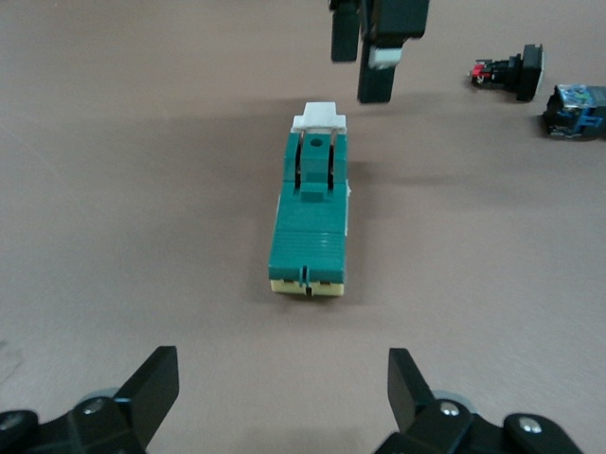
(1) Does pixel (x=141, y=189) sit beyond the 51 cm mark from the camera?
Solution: Nope
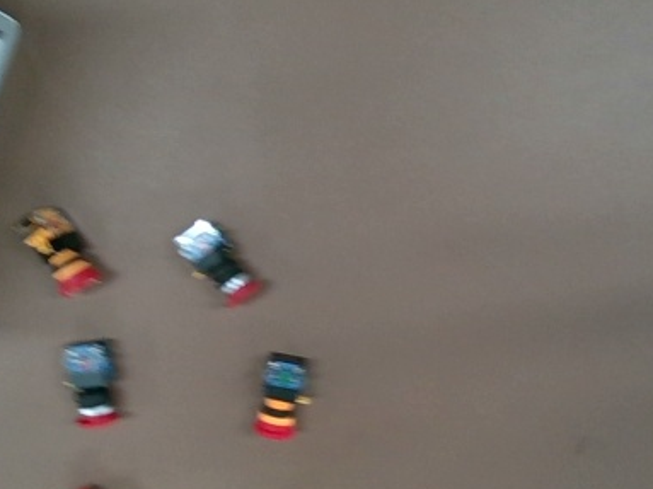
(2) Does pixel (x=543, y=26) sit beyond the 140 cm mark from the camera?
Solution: Nope
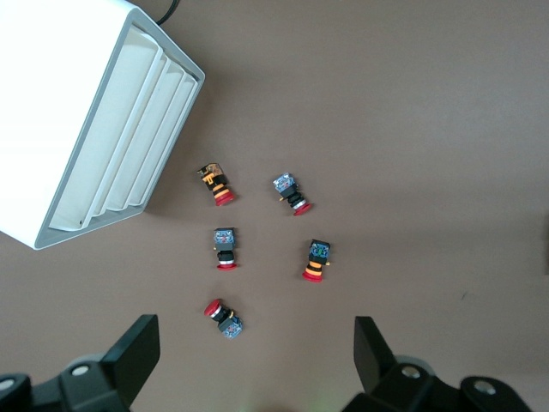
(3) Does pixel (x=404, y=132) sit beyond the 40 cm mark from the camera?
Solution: Yep
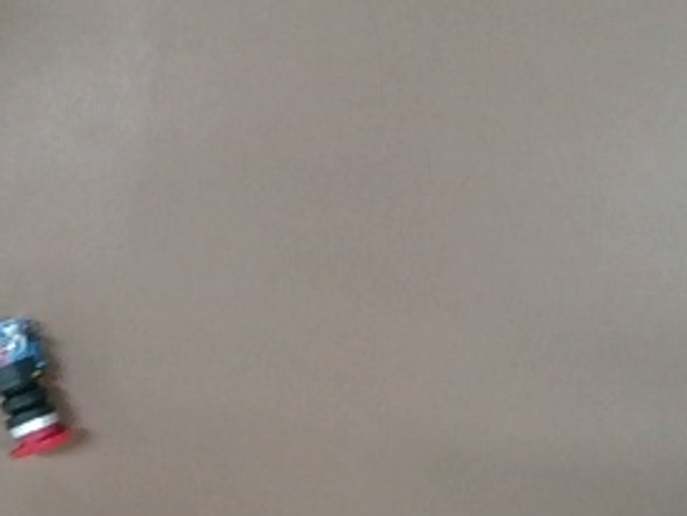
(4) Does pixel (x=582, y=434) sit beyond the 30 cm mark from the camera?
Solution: Yep
